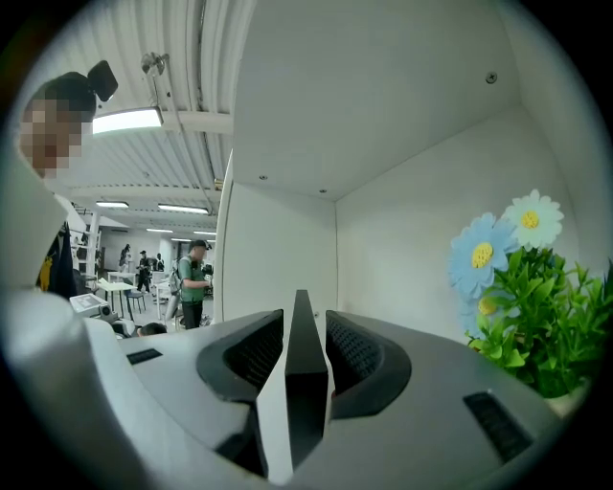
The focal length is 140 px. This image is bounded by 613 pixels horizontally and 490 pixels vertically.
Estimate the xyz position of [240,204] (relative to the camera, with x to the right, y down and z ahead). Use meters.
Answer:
(-0.125, -0.073, 0.259)

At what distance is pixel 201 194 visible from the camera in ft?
8.88

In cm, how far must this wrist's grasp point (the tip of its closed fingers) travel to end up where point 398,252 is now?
17.6

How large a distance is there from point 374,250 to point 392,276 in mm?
54

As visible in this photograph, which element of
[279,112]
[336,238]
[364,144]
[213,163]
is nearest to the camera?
[279,112]

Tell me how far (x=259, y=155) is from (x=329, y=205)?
198 millimetres

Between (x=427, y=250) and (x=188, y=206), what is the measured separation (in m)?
4.19

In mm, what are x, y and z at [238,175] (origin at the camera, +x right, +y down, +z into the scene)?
(-125, -124, 239)

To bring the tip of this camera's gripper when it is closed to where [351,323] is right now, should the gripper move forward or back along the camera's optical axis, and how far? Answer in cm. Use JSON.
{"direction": "back", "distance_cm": 2.3}

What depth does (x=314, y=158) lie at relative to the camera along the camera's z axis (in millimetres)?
201

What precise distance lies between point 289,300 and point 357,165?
27.3 centimetres

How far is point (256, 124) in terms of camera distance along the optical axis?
13.8 cm

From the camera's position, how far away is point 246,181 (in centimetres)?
26.0

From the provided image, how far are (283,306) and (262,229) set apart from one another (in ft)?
0.52

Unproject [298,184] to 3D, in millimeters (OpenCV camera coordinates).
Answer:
(-15, -116, 276)

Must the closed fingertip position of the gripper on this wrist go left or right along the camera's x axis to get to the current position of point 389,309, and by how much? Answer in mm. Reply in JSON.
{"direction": "right", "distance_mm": 141}

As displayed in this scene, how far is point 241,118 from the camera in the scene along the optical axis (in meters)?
0.13

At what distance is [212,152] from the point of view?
5.615 feet

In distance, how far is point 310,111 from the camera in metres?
0.12

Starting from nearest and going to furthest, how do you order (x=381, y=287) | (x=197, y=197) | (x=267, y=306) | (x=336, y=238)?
(x=381, y=287)
(x=267, y=306)
(x=336, y=238)
(x=197, y=197)

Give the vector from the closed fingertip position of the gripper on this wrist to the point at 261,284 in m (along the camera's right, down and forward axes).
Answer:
(-0.077, 0.026, 0.151)

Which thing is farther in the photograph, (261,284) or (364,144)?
(261,284)

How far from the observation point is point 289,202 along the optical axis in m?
0.30

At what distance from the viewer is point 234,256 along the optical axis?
0.24m

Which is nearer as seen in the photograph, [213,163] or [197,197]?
[213,163]

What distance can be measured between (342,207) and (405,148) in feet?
0.59
